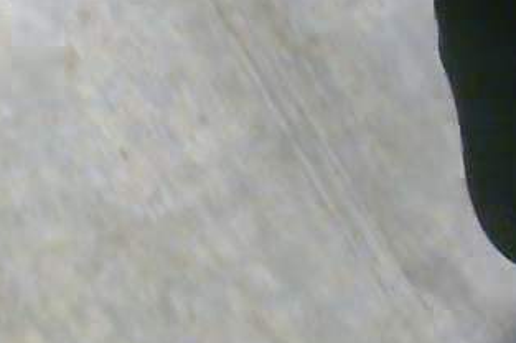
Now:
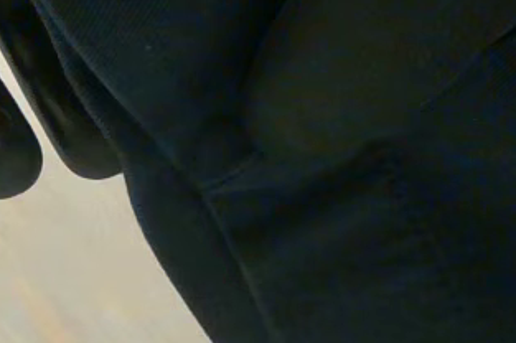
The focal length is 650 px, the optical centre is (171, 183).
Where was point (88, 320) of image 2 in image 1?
out of view
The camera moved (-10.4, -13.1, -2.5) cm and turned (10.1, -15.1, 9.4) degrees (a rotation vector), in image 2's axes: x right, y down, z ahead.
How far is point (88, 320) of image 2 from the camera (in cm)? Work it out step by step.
In image 1: out of view, so can't triangulate
Depth by eye ≈ 58.6 cm
